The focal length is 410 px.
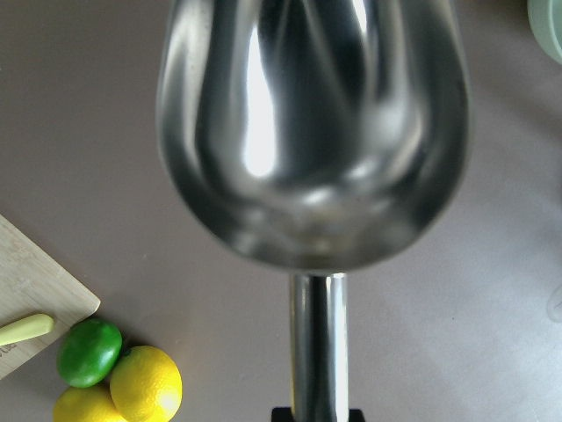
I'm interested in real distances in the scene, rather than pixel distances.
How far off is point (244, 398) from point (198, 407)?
5.5cm

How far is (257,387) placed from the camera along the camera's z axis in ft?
1.560

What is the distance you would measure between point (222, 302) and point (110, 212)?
0.144 m

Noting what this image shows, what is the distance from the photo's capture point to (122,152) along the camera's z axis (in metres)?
0.343

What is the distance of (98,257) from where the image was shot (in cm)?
37.7

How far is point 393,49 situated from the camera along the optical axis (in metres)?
0.136

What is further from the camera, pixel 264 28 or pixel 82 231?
pixel 82 231

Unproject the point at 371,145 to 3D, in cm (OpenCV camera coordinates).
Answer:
(2.8, -2.0, 12.7)

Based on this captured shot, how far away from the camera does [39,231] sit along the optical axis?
0.359 m

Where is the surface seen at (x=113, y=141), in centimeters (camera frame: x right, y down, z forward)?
(-14.0, -5.7, 33.8)

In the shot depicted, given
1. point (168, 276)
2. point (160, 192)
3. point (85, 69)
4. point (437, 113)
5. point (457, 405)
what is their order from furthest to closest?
point (457, 405), point (168, 276), point (160, 192), point (85, 69), point (437, 113)

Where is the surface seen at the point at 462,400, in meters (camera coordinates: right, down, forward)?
(0.242, 0.256, 0.543)

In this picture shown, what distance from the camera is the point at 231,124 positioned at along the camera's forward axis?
12.8cm

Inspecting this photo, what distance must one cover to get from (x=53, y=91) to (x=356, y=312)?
14.16 inches

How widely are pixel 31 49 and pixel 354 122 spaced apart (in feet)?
0.947

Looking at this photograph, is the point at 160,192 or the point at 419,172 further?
the point at 160,192

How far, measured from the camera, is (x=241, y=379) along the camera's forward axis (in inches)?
18.37

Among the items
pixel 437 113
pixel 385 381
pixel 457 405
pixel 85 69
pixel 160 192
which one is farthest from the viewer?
pixel 457 405

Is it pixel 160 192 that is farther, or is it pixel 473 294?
pixel 473 294

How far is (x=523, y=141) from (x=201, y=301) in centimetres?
35.8

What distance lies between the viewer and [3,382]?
41.4 centimetres

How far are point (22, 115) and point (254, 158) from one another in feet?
0.922

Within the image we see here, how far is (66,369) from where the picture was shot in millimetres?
369
